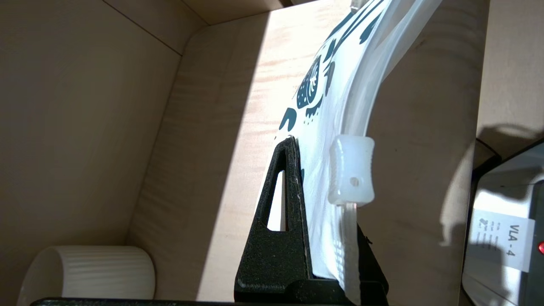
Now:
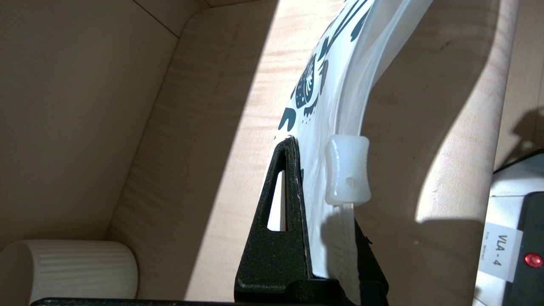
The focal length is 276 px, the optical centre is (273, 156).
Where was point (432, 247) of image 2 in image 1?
[417, 231]
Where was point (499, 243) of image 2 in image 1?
[511, 233]
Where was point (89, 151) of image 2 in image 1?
[106, 164]
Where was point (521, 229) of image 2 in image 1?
[533, 218]
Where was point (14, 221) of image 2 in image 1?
[44, 231]
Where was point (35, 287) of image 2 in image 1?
[65, 287]
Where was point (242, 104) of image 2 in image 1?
[241, 112]
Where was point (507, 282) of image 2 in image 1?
[523, 272]
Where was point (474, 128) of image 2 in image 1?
[450, 119]
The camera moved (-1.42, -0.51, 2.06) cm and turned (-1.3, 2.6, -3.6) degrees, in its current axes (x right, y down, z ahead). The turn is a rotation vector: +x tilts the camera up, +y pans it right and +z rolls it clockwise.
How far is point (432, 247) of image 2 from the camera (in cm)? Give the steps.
In image 1: (417, 231)
Lens distortion: small
With the camera's turn undone = (417, 231) rotated by (1.3, -2.6, 3.6) degrees = (396, 231)
Disparity in x = 396 − 432 = -36 px
Pixels from centre = 396 − 273 = 123 px
Depth = (focal length × move right − pixels from centre × move ahead) ÷ disparity = (276 × (-1.42) − 123 × 2.06) ÷ (-36) = (-391.92 − 253.38) ÷ (-36) = -645.3 ÷ (-36) = 17.9 cm
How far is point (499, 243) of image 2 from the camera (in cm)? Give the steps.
In image 1: (511, 233)
Lens distortion: small
With the camera's turn undone = (511, 233) rotated by (1.3, -2.6, 3.6) degrees = (484, 237)
Disparity in x = 484 − 499 = -15 px
Pixels from centre = 484 − 273 = 211 px
Depth = (focal length × move right − pixels from centre × move ahead) ÷ disparity = (276 × (-1.42) − 211 × 2.06) ÷ (-15) = (-391.92 − 434.66) ÷ (-15) = -826.58 ÷ (-15) = 55.1 cm
